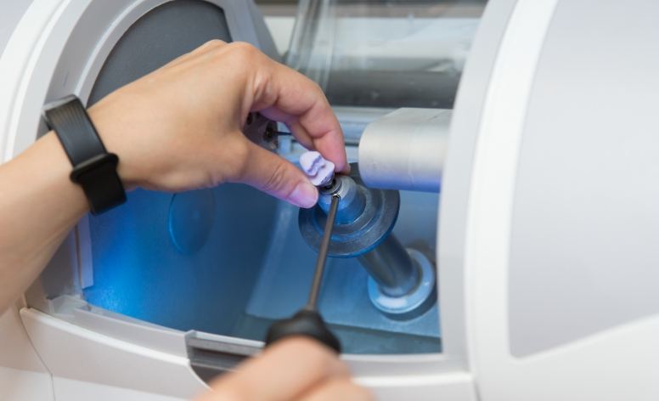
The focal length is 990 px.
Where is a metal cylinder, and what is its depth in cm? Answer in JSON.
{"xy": [405, 149], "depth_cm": 55.5}
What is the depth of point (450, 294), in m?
0.49
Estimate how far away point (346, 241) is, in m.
0.61
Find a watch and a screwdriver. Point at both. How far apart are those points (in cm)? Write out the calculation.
Watch: pixel (86, 154), depth: about 53.3 cm
Screwdriver: pixel (310, 310), depth: about 48.5 cm
Difference in the image plane: about 14.4 cm
Depth difference = 53.3 - 48.5 = 4.8 cm
Distance = sqrt(difference in the image plane^2 + depth difference^2) = sqrt(14.4^2 + 4.8^2) = 15.2 cm
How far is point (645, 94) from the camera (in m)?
0.49
